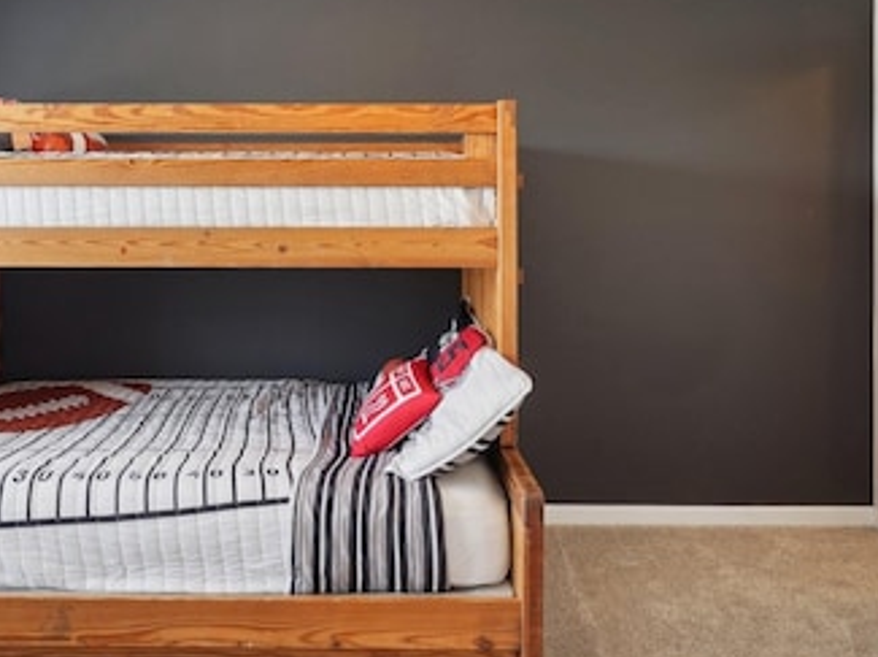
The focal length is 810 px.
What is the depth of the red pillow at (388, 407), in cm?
206.1
